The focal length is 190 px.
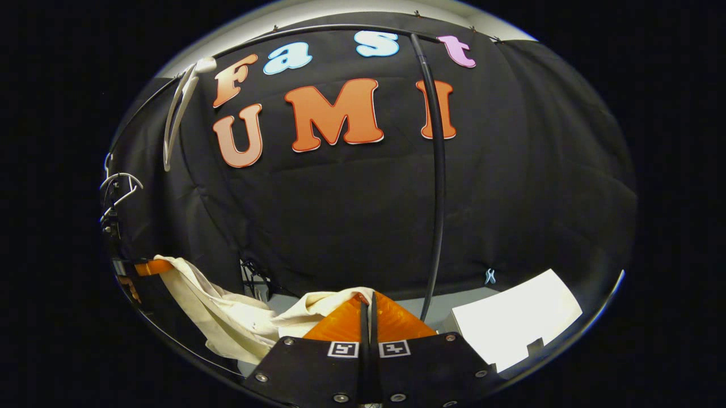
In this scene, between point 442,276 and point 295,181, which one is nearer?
point 295,181

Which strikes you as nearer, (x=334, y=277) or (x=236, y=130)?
(x=236, y=130)

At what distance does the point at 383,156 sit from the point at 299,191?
39.4 cm

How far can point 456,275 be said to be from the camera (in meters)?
0.959

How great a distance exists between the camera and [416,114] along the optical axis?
63.1cm

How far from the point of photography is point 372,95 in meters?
0.600

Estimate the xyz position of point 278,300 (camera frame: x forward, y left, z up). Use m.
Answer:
(1.116, 0.661, -0.804)

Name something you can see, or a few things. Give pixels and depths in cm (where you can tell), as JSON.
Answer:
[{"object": "black rail", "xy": [439, 171], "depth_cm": 29.1}, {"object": "white box", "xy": [513, 317]}]

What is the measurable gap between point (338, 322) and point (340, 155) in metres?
0.689

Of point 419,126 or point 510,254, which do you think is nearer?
point 419,126

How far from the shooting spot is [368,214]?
0.794 m

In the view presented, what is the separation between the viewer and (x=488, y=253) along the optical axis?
88.6cm

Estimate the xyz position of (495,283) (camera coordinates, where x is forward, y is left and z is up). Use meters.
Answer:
(0.941, -0.942, -0.616)

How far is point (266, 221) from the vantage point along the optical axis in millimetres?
822

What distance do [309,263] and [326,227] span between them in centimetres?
30.2

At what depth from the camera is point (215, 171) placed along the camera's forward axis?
68.3 cm

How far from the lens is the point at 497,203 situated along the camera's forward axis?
2.509ft

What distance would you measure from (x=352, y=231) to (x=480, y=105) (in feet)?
3.060
